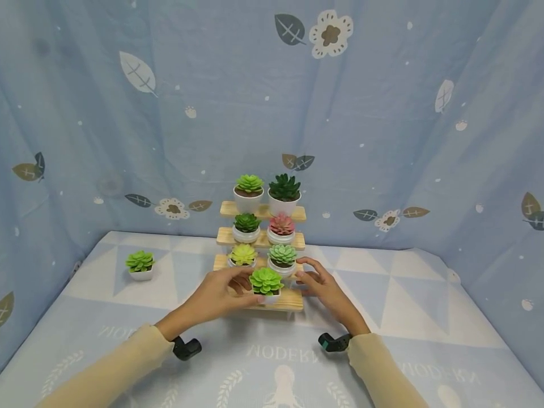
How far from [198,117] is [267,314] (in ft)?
1.64

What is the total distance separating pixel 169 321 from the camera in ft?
1.36

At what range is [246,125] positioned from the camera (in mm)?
566

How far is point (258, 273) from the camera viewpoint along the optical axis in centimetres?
49.1

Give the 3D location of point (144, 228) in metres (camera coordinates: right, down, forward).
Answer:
(-0.379, 0.081, 0.774)

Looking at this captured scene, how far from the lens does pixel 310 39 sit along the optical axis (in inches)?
18.91

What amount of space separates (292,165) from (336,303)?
351 millimetres

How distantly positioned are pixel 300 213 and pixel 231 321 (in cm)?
30.8

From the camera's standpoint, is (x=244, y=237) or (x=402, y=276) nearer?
(x=244, y=237)

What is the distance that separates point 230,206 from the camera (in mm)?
626

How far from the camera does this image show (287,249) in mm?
559

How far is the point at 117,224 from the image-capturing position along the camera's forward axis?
2.504ft

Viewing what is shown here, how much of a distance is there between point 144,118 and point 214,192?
9.81 inches

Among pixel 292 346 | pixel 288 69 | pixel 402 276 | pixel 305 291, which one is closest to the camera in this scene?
pixel 288 69

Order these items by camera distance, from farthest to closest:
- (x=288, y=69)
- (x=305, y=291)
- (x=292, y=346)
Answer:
(x=305, y=291)
(x=292, y=346)
(x=288, y=69)

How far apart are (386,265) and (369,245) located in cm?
9.4

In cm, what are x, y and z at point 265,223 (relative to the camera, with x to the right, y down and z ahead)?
(-1.6, 5.0, 62.7)

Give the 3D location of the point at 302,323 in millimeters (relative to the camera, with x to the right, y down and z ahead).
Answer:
(68, 295, 601)

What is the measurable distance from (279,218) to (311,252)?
0.934ft

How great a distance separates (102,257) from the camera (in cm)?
67.7

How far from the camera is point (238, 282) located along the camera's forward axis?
0.53 m

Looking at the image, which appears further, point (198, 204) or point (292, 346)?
point (198, 204)

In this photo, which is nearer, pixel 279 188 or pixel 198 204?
pixel 279 188
